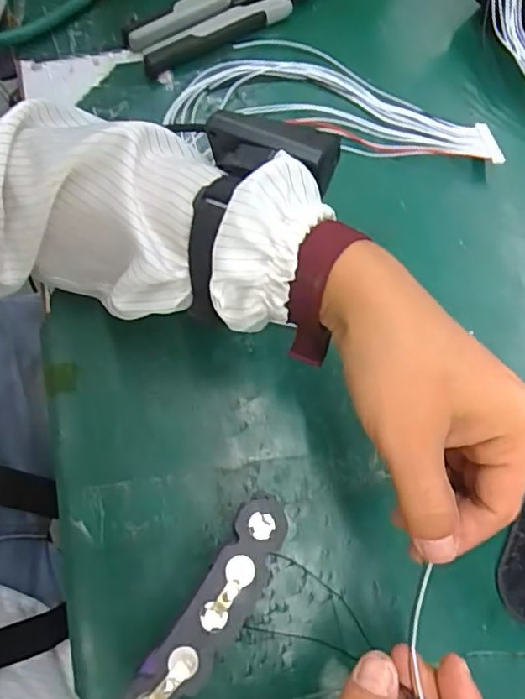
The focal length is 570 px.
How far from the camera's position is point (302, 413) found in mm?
369

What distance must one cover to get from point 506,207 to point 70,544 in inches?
14.84

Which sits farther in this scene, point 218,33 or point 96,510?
point 218,33

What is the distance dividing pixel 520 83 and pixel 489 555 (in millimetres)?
346

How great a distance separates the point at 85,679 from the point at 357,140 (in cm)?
38.6

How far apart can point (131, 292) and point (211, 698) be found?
225mm

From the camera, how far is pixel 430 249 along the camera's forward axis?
40.9cm

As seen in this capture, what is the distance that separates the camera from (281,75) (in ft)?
1.42

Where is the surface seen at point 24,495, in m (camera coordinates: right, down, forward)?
(-0.210, 0.129, 0.515)

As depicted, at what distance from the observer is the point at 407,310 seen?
250mm

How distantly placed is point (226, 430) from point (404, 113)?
273mm

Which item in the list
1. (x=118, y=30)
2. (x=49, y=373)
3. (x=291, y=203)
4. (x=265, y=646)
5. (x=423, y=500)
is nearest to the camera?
(x=423, y=500)

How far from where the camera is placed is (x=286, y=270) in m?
0.27

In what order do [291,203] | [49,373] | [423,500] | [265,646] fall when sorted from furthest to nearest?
[49,373] → [265,646] → [291,203] → [423,500]

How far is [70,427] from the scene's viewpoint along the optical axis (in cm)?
35.6

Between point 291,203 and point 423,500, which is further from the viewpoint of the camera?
point 291,203

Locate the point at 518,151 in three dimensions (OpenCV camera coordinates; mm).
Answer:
(199, -154, 439)

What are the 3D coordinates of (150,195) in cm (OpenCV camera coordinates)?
(-5.7, -7.9, 29.1)

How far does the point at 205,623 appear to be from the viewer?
26.2 cm

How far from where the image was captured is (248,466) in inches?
13.95

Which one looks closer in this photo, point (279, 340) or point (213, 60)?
point (279, 340)

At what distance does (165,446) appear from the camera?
1.165 feet

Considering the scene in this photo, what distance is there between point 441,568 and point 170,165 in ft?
0.90
